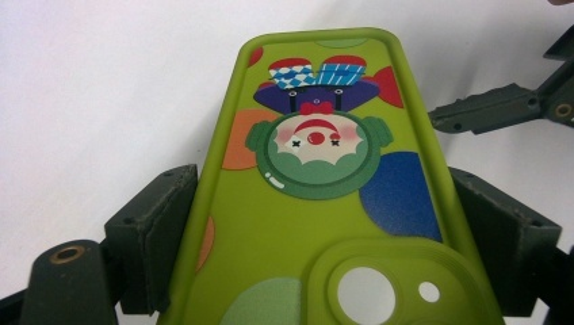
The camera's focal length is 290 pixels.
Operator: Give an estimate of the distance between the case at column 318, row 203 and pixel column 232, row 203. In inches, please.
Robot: It comes to 0.9 in.
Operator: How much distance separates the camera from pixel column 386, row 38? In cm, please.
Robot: Its depth is about 12.3 cm.
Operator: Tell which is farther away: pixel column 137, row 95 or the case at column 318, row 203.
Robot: Pixel column 137, row 95, it's more distant.
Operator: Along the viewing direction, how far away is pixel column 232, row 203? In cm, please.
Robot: Depth: 8.1 cm.
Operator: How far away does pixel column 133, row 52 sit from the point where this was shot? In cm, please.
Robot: About 22.8 cm from the camera.
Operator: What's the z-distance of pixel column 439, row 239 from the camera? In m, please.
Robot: I'd estimate 0.069 m.
